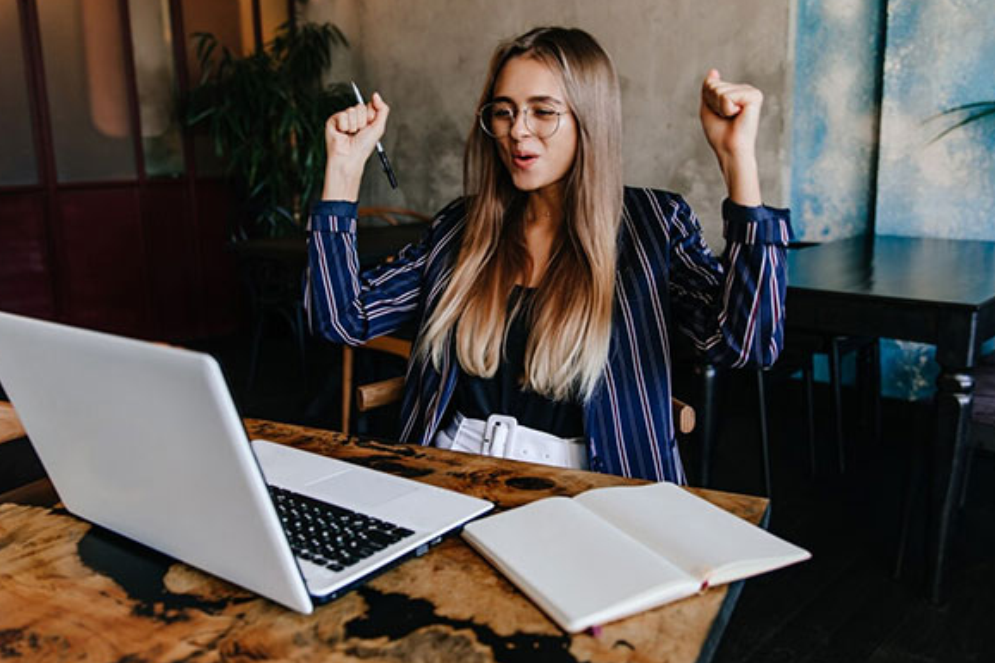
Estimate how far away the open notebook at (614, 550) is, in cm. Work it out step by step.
Edge pixels: (464, 528), (809, 557)
Physical size ≈ 35.5 cm
Size in pixels = √((809 − 464)² + (557 − 528)²) = 346 px
Focal length ≈ 830 px
Depth = focal length × physical size ÷ size in pixels = 830 × 35.5 ÷ 346 = 85.2 cm
